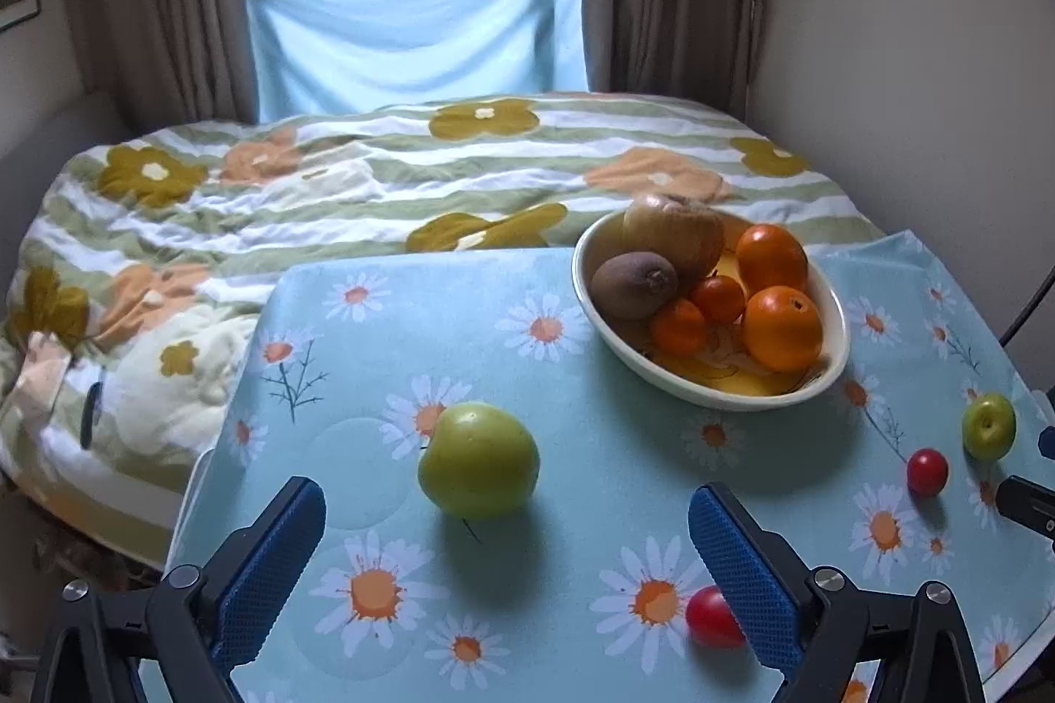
With the large green apple as the reference, is the small red cherry tomato at 711,616 down or up on screen?
a: up b: down
b
Is the measured width of the large green apple above 20 mm?
a: No b: Yes
b
Which way must the small red cherry tomato at 711,616 move to reach the large green apple, left or right?
a: left b: right
a
